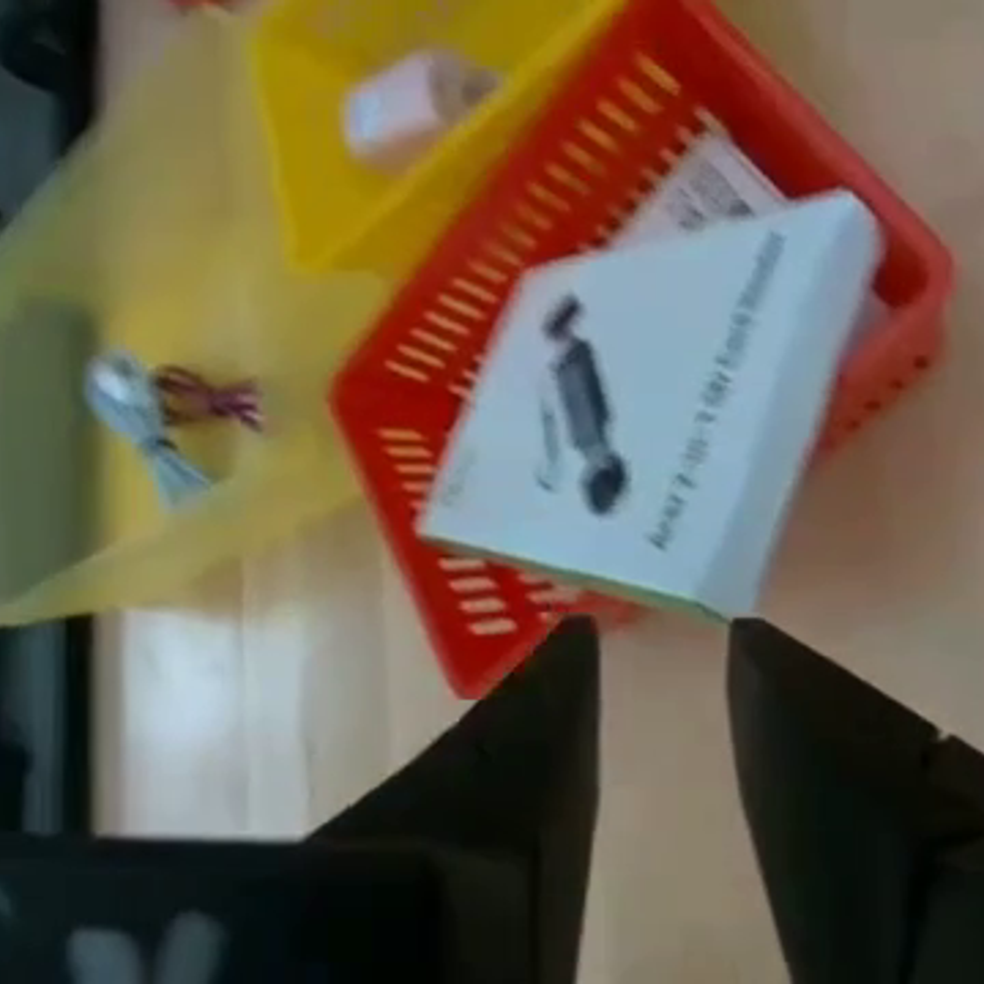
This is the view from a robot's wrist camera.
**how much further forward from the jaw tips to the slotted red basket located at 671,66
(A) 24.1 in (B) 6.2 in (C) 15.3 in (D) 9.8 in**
(B) 6.2 in

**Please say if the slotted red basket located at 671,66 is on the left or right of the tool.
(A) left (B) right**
(B) right

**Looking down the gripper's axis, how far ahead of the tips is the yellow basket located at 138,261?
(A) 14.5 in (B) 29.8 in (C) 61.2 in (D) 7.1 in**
(A) 14.5 in

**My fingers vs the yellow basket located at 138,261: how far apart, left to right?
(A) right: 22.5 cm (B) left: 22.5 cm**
(B) left: 22.5 cm

